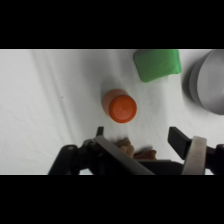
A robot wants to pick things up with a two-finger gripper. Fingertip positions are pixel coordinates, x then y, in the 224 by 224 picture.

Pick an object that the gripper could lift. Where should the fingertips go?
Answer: [[106, 118], [131, 92]]

